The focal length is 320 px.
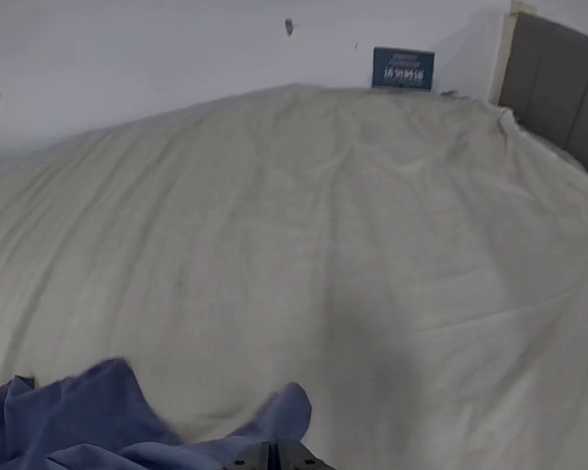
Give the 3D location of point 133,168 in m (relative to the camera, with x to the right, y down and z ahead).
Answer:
(-0.301, -0.140, 0.555)

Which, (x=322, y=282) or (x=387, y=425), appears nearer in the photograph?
(x=387, y=425)

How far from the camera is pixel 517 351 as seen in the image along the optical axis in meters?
0.245

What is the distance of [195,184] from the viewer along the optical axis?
1.570 ft

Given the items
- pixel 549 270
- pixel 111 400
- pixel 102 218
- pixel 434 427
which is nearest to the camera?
pixel 434 427

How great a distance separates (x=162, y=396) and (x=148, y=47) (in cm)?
88.5

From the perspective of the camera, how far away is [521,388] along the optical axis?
0.718 ft

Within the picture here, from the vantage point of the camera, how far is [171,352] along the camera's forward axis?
27.4 centimetres

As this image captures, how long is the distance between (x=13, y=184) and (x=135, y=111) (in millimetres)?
415

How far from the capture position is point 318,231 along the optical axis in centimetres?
37.8

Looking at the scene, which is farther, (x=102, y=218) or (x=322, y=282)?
(x=102, y=218)

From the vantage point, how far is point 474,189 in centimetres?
42.5

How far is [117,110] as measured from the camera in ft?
2.773

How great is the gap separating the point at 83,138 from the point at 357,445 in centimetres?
98.7

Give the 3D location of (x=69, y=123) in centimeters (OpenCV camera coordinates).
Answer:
(-71.3, -40.9, 84.5)

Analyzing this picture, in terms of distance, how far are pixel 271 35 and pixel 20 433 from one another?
0.934 metres

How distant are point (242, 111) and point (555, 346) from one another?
718mm

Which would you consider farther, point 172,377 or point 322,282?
point 322,282

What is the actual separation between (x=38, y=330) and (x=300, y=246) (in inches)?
13.53

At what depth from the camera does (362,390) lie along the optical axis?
0.239 metres

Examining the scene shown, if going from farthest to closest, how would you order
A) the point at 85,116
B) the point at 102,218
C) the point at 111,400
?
the point at 85,116 → the point at 102,218 → the point at 111,400

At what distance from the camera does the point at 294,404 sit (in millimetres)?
225

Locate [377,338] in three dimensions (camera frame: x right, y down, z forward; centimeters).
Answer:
(7.7, 9.2, 27.2)
